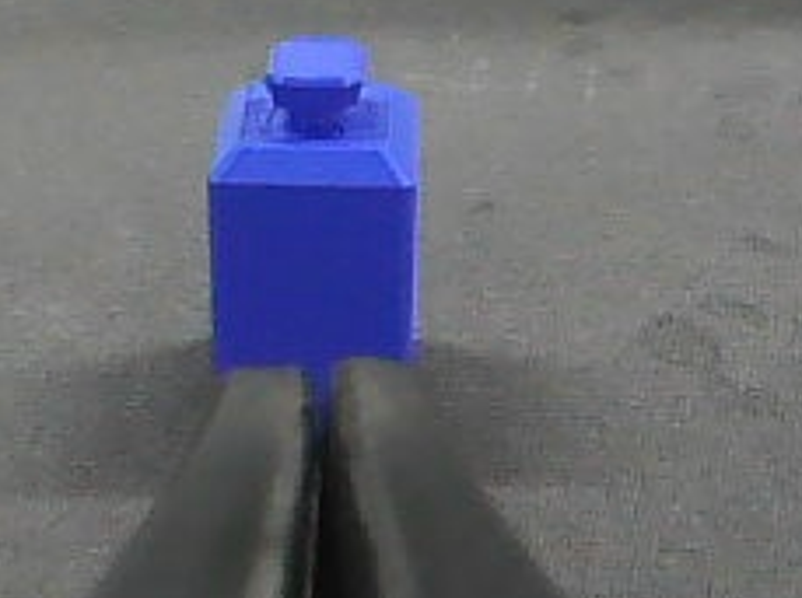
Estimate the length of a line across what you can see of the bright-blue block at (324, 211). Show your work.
Actual span ≈ 4.6 cm
Edge pixels: (211, 211), (418, 211)
Span in the image = 418 - 211 = 207 px
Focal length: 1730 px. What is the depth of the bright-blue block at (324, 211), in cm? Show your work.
Distance = focal length * actual span / span in the image = 1730 * 4.6 / 207 = 38.4 cm
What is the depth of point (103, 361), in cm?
44.6
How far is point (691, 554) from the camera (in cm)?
38.2
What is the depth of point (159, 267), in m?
0.49
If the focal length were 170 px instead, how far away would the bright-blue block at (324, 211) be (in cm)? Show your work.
Distance = focal length * actual span / span in the image = 170 * 4.6 / 207 = 3.8 cm
